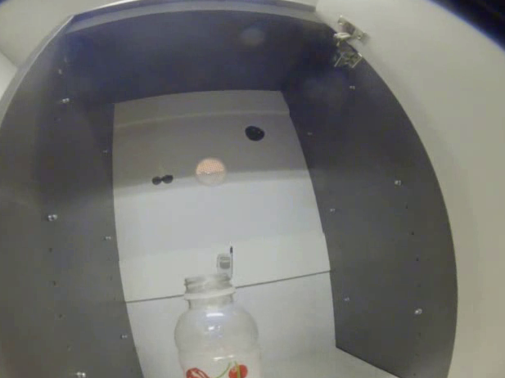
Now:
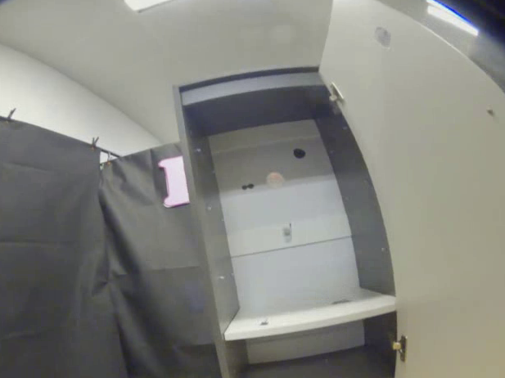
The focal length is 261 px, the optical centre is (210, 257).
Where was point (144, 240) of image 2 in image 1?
hidden
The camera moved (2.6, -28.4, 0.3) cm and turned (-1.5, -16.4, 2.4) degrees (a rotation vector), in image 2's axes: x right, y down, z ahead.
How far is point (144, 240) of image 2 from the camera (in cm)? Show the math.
Same point in image 1: hidden, so can't triangulate
Depth ≈ 135.0 cm
